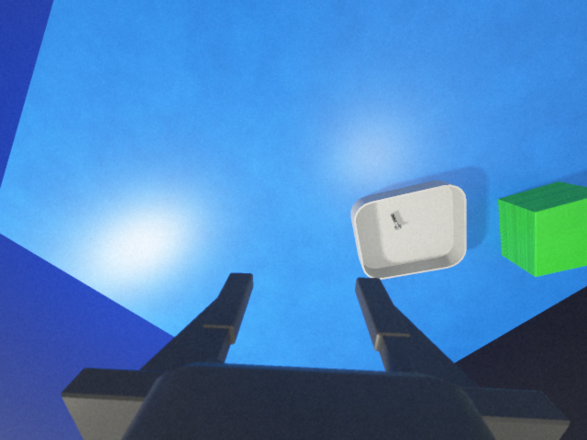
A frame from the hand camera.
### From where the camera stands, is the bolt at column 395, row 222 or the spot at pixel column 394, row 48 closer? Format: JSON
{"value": "spot at pixel column 394, row 48"}

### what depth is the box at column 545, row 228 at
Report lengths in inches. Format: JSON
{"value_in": 10.4}

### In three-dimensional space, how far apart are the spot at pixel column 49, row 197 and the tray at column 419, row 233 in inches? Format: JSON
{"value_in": 22.7}

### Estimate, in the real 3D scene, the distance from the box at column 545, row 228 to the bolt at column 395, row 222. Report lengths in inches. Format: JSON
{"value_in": 6.3}

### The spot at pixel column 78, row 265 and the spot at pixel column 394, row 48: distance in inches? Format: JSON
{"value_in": 23.2}

